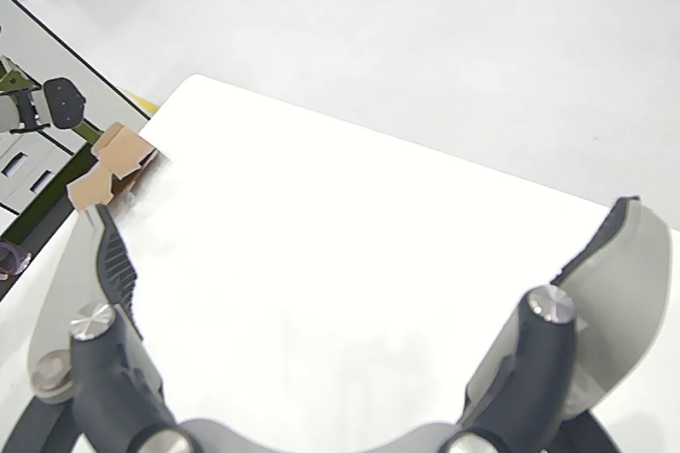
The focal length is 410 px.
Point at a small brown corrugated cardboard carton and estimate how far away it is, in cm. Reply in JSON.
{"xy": [120, 154], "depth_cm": 63.3}
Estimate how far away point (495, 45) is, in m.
1.318
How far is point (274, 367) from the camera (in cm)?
35.3
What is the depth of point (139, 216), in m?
0.588
